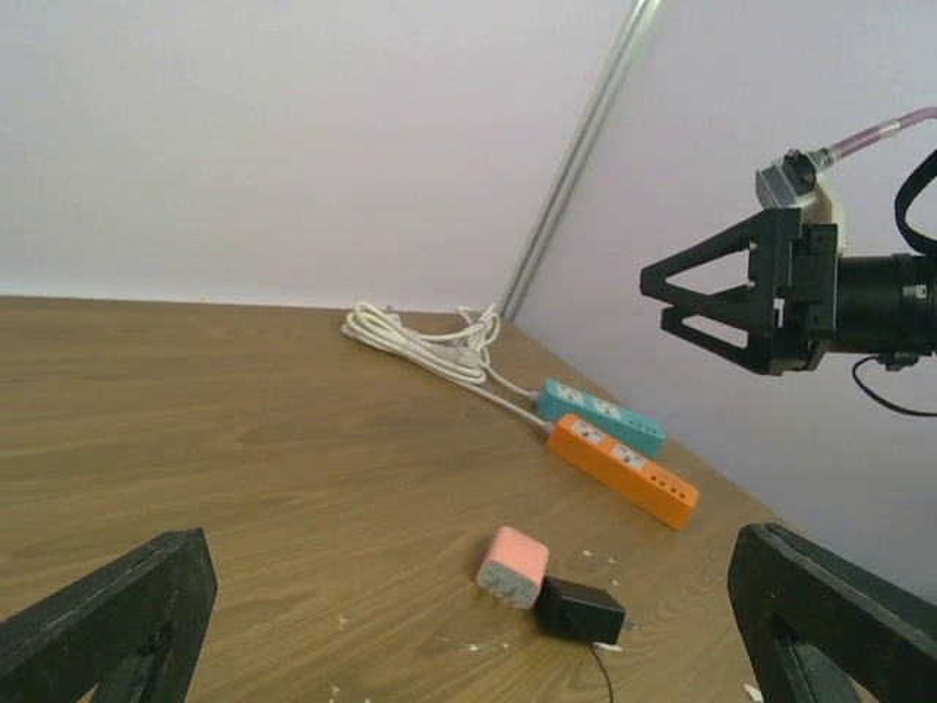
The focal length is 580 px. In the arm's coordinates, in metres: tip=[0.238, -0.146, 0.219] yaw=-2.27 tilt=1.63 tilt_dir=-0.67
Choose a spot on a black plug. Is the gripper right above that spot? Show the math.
Black plug: pixel (574, 611)
Where the gripper would land: below the picture
Gap right in the picture ~ 0.147 m
Gap up in the picture ~ 0.207 m
Picture right, in the arm's axes = (cos(yaw), sin(yaw)) = (cos(-2.27), sin(-2.27)) = (-0.644, -0.765)
Picture up, in the arm's axes = (-sin(yaw), cos(yaw)) = (0.765, -0.644)
Move = gap right * picture right + gap up * picture up = 0.147 * (-0.644, -0.765) + 0.207 * (0.765, -0.644) = (0.064, -0.246) m
New position = tip + move = (0.238, -0.146) + (0.064, -0.246) = (0.302, -0.392) m
Distance to move = sqrt(0.064**2 + (-0.246)**2) = 0.254 m
Lined up (within 0.02 m)? 0.254 >= 0.02, so no
